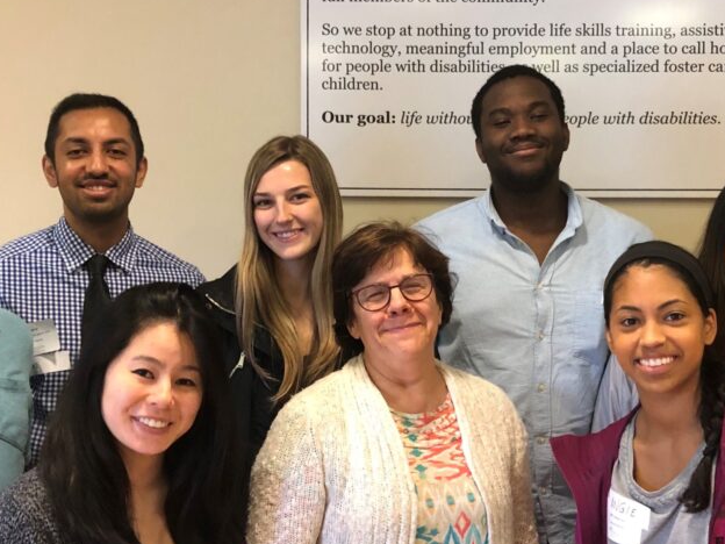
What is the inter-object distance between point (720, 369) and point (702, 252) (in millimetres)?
365

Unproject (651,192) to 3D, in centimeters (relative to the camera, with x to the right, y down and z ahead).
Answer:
(107, -29, 275)

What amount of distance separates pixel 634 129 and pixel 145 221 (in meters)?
1.87

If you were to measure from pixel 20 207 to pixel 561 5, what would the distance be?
85.5 inches

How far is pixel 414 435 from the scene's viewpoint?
5.39 ft

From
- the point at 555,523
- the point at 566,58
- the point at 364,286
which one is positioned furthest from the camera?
the point at 566,58

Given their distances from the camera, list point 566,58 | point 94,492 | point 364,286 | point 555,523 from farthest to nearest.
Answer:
point 566,58 > point 555,523 > point 364,286 > point 94,492

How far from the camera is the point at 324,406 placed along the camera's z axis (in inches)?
64.0

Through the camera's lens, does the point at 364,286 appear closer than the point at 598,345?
Yes

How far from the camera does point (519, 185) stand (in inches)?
89.2

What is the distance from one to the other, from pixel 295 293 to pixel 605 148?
137 cm

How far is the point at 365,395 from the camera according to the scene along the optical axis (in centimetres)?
164

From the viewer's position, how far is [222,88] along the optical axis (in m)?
2.92

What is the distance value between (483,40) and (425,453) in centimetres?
174

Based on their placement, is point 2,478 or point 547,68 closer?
point 2,478

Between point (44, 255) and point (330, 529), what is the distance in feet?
4.26

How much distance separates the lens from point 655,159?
275 centimetres

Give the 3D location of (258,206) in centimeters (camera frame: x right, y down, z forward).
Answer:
(-28, -18, 209)

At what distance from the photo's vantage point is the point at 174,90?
116 inches

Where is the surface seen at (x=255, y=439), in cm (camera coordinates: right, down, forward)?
(-27, 43, 196)

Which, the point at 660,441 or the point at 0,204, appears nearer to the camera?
the point at 660,441

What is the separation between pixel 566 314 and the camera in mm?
2162

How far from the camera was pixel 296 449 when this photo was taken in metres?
1.57
